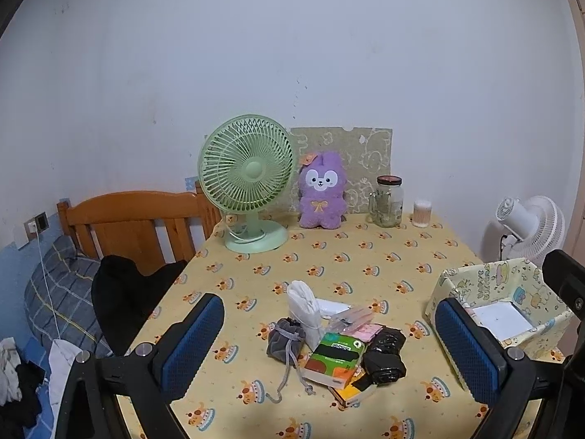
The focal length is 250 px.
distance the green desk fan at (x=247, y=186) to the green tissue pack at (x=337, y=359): 38 cm
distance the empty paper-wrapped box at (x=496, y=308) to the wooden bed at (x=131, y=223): 115 cm
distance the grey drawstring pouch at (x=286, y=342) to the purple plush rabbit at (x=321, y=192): 47 cm
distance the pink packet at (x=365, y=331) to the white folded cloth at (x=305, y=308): 9 cm
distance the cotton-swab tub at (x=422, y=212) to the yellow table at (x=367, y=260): 27 cm
